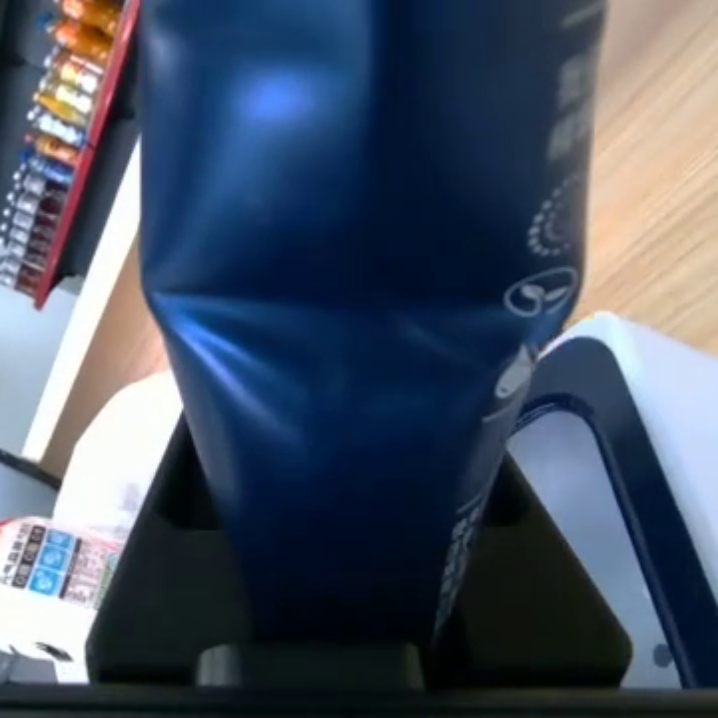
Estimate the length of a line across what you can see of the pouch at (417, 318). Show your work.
Actual span ≈ 3.3 cm
Edges: (156, 318), (565, 318)
Apparent span = 565 − 156 = 409 px
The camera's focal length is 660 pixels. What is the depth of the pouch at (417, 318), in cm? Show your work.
Distance from the camera = focal length × actual span ÷ apparent span = 660 × 3.3 ÷ 409 = 5.3 cm
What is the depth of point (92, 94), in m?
2.011
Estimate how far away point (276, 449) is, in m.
0.055
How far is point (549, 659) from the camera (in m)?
0.066
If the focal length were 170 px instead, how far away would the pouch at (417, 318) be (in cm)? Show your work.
Distance from the camera = focal length × actual span ÷ apparent span = 170 × 3.3 ÷ 409 = 1.4 cm
